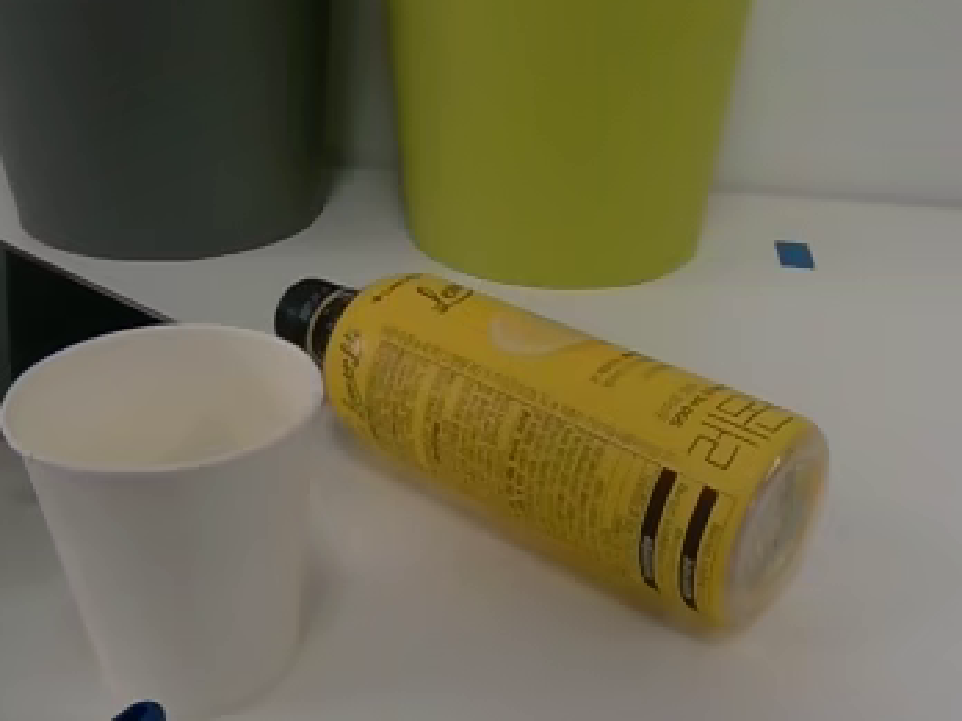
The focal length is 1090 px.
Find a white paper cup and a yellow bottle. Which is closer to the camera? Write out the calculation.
White paper cup: at (175, 501), depth ~ 23.4 cm
Yellow bottle: at (698, 501), depth ~ 28.7 cm
Compare the depths: 23.4 < 28.7
Closer: white paper cup
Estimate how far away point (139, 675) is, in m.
0.268
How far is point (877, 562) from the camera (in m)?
0.357
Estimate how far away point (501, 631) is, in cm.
31.7
